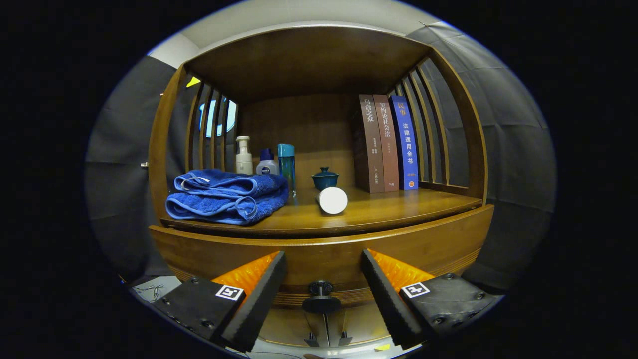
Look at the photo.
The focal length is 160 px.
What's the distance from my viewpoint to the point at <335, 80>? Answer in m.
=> It's 0.386 m away.
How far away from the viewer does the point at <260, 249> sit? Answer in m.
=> 0.132 m from the camera.
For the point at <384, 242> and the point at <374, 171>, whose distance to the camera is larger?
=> The point at <374, 171> is deeper.
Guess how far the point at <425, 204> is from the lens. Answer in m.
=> Around 0.205 m.
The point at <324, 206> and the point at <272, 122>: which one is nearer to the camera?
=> It looks like the point at <324, 206> is nearer.
